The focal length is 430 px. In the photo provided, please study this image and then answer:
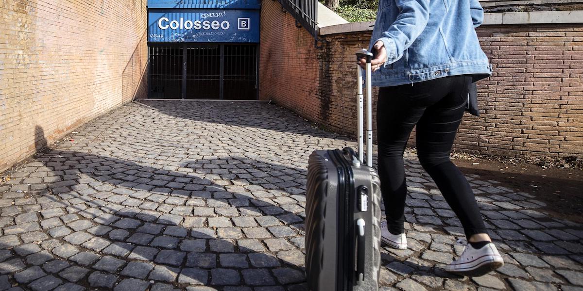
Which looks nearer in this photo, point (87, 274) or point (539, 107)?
point (87, 274)

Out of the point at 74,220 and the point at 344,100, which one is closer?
the point at 74,220

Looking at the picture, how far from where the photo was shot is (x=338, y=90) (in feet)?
29.1

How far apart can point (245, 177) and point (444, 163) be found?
291 centimetres

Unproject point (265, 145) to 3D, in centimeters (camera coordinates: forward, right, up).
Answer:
(717, -44, 0)

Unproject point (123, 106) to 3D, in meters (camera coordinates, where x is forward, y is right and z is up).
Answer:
(12.51, -4.87, 1.12)

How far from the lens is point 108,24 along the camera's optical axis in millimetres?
10992

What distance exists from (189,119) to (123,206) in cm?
659

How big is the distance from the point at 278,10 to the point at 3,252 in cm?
1219

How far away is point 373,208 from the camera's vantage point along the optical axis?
2004 millimetres

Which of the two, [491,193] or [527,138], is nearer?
[491,193]

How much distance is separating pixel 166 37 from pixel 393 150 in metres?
16.6

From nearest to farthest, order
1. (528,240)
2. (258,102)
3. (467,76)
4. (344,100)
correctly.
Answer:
(467,76) < (528,240) < (344,100) < (258,102)

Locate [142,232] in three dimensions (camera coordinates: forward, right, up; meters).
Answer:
(3.26, -1.13, -0.66)

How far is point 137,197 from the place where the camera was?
13.6ft

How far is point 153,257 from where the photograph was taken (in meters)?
2.83

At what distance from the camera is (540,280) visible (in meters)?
2.59

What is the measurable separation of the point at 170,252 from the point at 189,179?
200 centimetres

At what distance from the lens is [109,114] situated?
1055 centimetres

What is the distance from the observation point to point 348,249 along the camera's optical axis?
201cm

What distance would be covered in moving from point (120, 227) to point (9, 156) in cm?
284

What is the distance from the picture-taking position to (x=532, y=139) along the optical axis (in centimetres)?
637

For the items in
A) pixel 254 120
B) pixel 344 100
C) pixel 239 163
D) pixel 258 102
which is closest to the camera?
pixel 239 163
